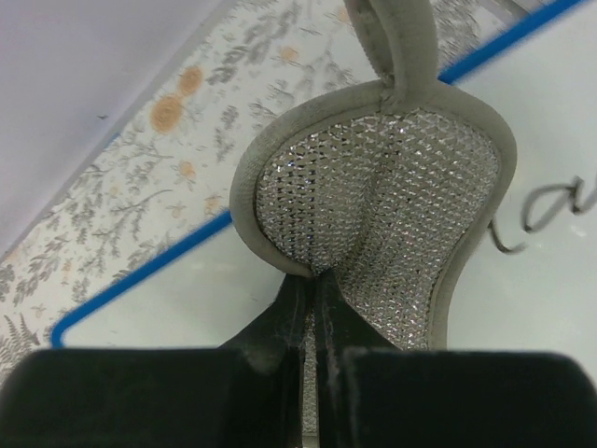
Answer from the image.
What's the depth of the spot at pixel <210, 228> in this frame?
about 15.0 centimeters

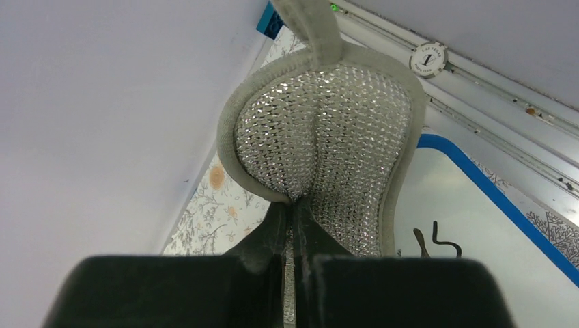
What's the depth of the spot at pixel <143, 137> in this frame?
about 42.5 centimeters

